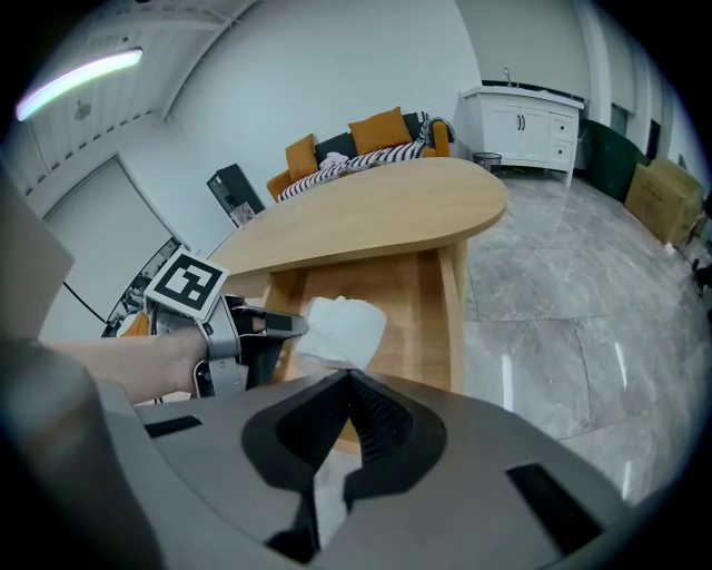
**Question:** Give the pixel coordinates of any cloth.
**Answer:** (342, 328)

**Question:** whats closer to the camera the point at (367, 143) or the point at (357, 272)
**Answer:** the point at (357, 272)

